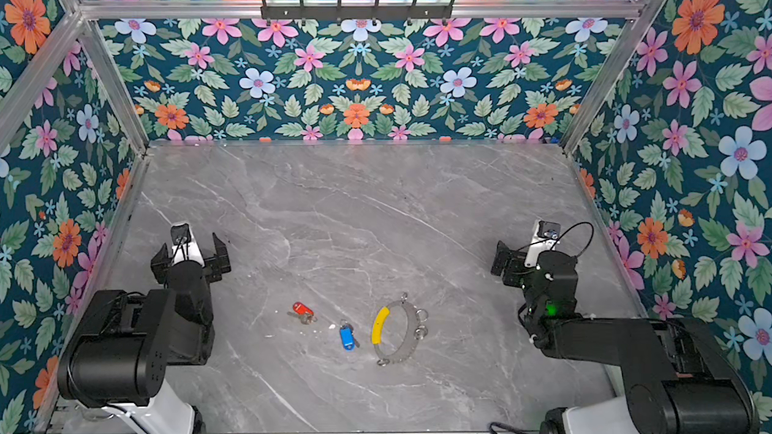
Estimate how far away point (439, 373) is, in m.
0.853
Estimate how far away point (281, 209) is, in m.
1.098
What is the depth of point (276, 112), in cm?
119.3
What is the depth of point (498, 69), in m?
1.096
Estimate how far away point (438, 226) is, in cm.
107.4
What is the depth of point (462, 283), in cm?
97.5
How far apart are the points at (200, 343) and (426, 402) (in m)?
0.424
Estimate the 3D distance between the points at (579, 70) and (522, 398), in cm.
76.6
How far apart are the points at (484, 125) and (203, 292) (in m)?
0.863
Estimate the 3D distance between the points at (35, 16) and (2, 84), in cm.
16.8
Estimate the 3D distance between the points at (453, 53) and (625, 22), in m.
0.368
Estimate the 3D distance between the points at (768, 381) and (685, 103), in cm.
49.4
